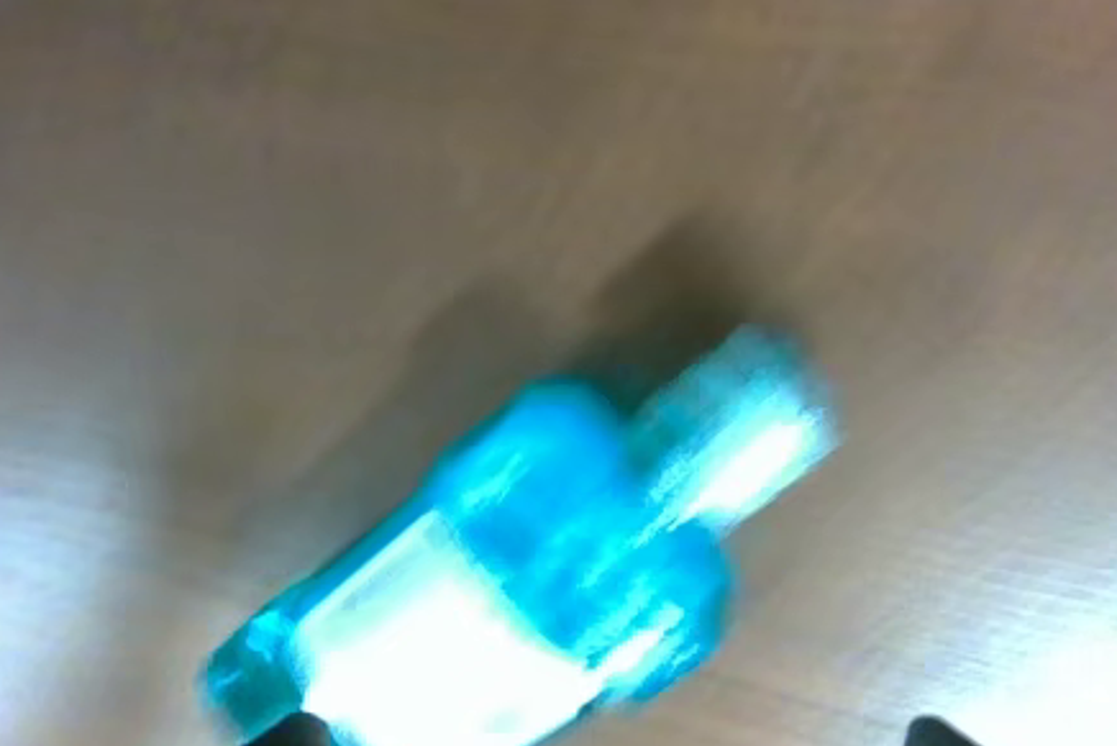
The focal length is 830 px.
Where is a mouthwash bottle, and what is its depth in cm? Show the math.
Location: (518, 611)
Opposite edges: (443, 457), (650, 698)
Size in the image = √((650 − 443)² + (698 − 457)²) = 318 px
True size ≈ 6.8 cm
Depth = focal length × true size / size in the image = 830 × 6.8 / 318 = 17.7 cm
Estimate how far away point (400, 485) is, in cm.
22.4
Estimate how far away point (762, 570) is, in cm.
20.6
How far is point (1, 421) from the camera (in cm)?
25.3
